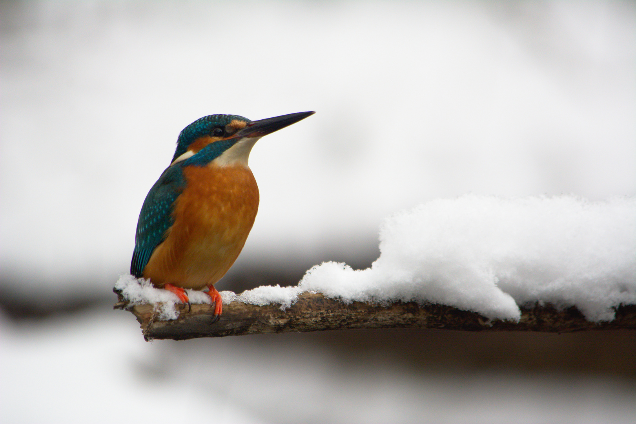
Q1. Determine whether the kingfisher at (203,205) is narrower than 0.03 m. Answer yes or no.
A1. no

